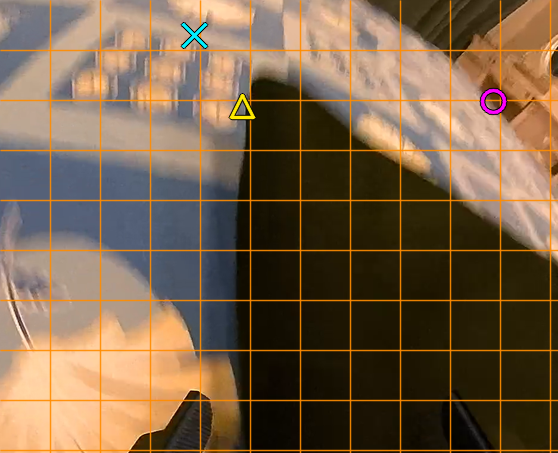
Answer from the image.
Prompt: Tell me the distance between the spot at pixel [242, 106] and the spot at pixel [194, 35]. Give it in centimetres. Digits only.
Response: 14.0

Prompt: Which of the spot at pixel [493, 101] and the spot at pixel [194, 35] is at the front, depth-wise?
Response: spot at pixel [194, 35]

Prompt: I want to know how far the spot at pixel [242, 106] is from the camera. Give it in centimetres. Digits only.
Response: 28.4

